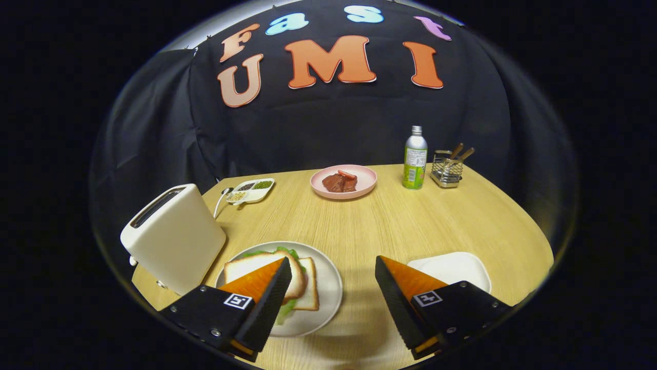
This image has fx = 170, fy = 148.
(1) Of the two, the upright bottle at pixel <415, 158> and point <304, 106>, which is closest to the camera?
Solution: the upright bottle at pixel <415, 158>
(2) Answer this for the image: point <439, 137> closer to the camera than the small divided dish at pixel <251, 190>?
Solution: nope
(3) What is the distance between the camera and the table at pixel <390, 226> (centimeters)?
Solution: 35 cm
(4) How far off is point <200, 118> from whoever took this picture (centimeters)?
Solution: 68 cm
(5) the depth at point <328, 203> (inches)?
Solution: 18 in
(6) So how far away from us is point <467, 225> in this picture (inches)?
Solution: 12 in
